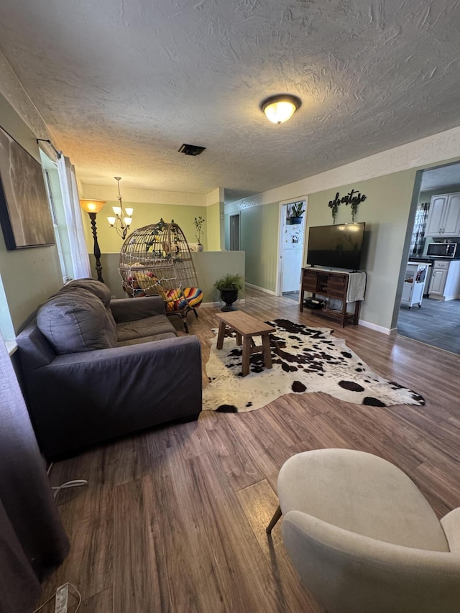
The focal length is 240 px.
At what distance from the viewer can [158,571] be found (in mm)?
991

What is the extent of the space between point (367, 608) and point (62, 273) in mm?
3224

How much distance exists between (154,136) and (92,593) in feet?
11.7

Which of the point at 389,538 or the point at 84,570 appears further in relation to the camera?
the point at 84,570

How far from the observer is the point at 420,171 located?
9.86 ft

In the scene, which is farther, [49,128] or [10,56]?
[49,128]

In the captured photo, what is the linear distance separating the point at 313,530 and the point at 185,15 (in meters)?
2.23

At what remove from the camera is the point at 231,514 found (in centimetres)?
119

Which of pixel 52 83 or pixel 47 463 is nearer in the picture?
pixel 47 463

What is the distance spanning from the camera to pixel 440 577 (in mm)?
447

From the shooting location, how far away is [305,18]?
1.32 m

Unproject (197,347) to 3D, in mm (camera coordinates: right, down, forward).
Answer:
(-224, 280, 1666)

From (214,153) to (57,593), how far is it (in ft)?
13.1

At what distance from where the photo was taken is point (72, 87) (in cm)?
189

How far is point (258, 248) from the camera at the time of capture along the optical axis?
6367 millimetres

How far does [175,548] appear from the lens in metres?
1.06

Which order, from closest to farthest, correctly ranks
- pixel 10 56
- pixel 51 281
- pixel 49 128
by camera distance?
pixel 10 56
pixel 51 281
pixel 49 128

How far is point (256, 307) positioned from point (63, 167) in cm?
358

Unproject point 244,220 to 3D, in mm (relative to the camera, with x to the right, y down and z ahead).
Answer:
(417, -2421, 6891)

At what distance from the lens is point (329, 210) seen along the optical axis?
424 centimetres

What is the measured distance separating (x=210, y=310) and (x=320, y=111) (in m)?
3.31

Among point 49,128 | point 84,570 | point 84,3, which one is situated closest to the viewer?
point 84,570

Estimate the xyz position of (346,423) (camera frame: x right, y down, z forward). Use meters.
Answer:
(0.86, 0.86, 1.78)
